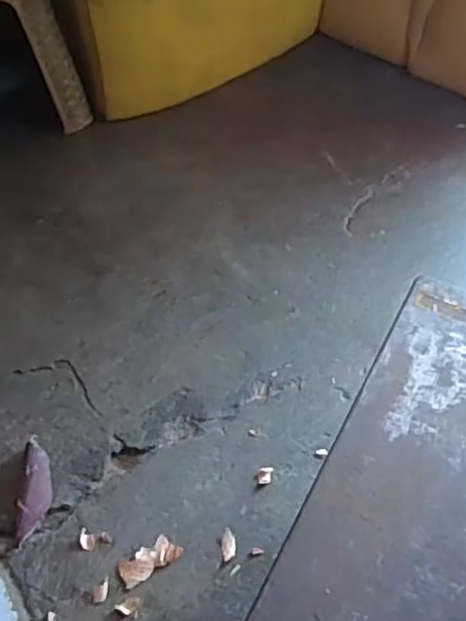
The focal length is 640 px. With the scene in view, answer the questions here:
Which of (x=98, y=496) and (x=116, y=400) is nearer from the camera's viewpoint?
(x=98, y=496)

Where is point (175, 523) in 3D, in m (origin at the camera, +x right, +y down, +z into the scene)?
(-0.063, 0.236, 0.683)

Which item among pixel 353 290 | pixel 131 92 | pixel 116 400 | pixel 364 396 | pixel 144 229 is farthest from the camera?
pixel 131 92

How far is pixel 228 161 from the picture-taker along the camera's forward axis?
1058 millimetres

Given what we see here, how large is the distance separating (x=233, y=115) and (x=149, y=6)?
22.2cm

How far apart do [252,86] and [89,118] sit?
0.944 ft

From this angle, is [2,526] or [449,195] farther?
[449,195]

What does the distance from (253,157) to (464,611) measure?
80.9 cm

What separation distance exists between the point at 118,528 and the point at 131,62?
2.323ft

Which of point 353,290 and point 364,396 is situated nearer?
point 364,396

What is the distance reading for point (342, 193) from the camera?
99.4 cm

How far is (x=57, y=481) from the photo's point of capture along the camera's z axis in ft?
2.37

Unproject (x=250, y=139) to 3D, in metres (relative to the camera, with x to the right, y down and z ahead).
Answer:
(0.030, -0.280, 1.093)

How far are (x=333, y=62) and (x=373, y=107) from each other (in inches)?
5.11

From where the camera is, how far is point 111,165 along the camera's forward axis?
1060mm

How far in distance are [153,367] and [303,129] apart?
1.725 ft

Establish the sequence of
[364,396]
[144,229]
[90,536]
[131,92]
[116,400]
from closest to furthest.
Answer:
[364,396] → [90,536] → [116,400] → [144,229] → [131,92]

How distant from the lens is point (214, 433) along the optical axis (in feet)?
2.47

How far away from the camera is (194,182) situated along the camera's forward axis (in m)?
1.02

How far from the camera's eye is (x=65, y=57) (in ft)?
3.38

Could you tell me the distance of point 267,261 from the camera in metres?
0.91

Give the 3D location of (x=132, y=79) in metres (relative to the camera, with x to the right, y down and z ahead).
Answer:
(-0.157, -0.359, 1.049)

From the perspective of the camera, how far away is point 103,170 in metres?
1.05
